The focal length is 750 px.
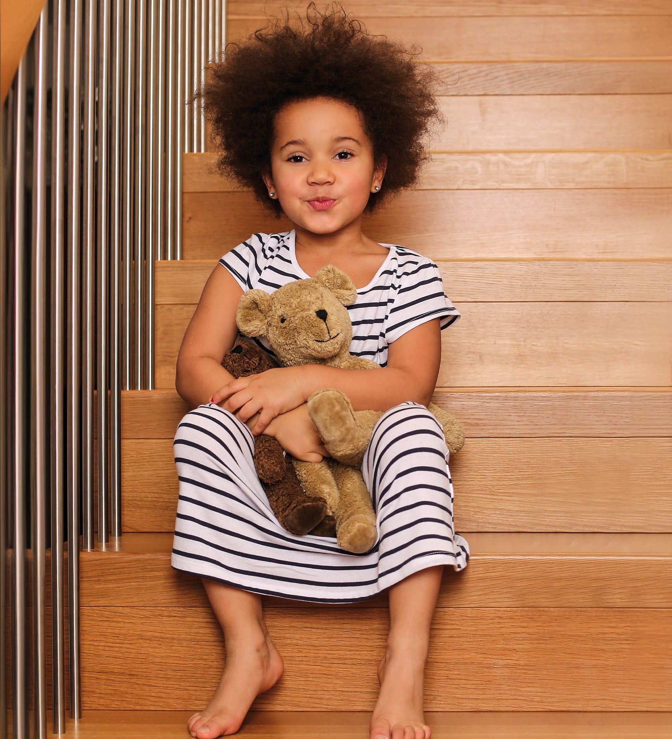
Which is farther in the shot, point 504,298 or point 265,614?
point 504,298

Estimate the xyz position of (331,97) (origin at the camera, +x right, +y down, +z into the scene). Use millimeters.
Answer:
(-8, -447, 1238)

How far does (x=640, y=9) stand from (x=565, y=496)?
62.4 inches

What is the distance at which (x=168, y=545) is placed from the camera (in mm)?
1042

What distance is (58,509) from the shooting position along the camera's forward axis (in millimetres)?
921

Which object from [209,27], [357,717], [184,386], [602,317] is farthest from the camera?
[209,27]

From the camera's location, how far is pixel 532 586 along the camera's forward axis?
0.94 m

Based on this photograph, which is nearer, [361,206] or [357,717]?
[357,717]

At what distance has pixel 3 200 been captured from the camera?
0.72 meters

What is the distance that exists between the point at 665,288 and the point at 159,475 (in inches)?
37.3

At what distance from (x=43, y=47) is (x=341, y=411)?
0.53 meters

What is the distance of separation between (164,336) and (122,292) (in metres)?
0.17

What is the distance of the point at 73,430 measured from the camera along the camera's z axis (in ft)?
3.28

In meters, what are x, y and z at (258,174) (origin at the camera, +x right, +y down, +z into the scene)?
(-0.14, -0.36, 1.38)

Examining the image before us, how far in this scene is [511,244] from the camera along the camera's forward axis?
160 centimetres

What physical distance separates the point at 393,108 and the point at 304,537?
2.48ft

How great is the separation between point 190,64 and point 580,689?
156 centimetres

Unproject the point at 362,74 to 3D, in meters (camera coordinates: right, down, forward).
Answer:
(0.05, -0.49, 1.26)

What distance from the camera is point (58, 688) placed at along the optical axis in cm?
89

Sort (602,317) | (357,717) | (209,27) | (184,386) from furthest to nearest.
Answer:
(209,27), (602,317), (184,386), (357,717)

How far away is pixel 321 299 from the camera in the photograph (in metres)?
1.05

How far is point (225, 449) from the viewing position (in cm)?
92

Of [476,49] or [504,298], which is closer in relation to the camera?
[504,298]
